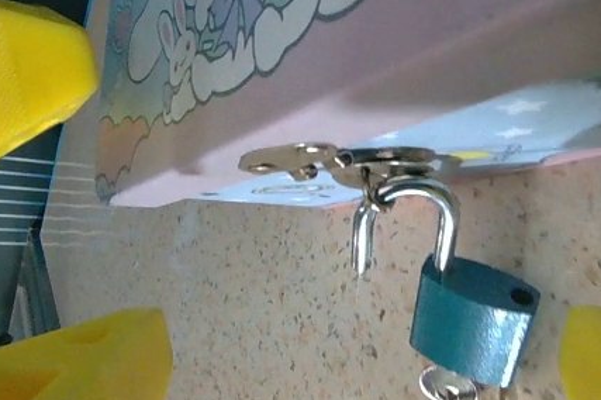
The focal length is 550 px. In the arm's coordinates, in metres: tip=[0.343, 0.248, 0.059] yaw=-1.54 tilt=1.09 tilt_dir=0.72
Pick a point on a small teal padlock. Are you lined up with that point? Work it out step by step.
Small teal padlock: at (473, 321)
Spot straight below the gripper: (472, 327)
Gap right in the image ≈ 0.000 m
Gap up in the image ≈ 0.001 m
Image right, in the arm's axes = (cos(yaw), sin(yaw)) = (cos(-1.54), sin(-1.54)) = (0.031, -1.000)
Image up, in the arm's axes = (-sin(yaw), cos(yaw)) = (1.000, 0.031)
Move = gap right · image right + gap up · image up = 0.000 · (0.031, -1.000) + 0.001 · (1.000, 0.031) = (0.001, 0.000) m
New position = tip + move = (0.343, 0.248) + (0.001, 0.000) = (0.344, 0.248) m
Length of the move = √(0.001² + 0.000²) = 0.001 m
Lined up (within 0.02 m)? 0.001 < 0.02, so yes
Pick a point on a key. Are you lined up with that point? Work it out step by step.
Key: at (459, 396)
Spot straight below the gripper: (472, 327)
Gap right in the image ≈ -0.024 m
Gap up in the image ≈ -0.018 m
Image right, in the arm's axes = (cos(yaw), sin(yaw)) = (cos(-1.54), sin(-1.54)) = (0.031, -1.000)
Image up, in the arm's axes = (-sin(yaw), cos(yaw)) = (1.000, 0.031)
Move = gap right · image right + gap up · image up = -0.024 · (0.031, -1.000) + (-0.018) · (1.000, 0.031) = (-0.019, 0.023) m
New position = tip + move = (0.343, 0.248) + (-0.019, 0.023) = (0.324, 0.271) m
Length of the move = √((-0.019)² + 0.023²) = 0.030 m
Lined up (within 0.02 m)? 0.030 ≥ 0.02, so no
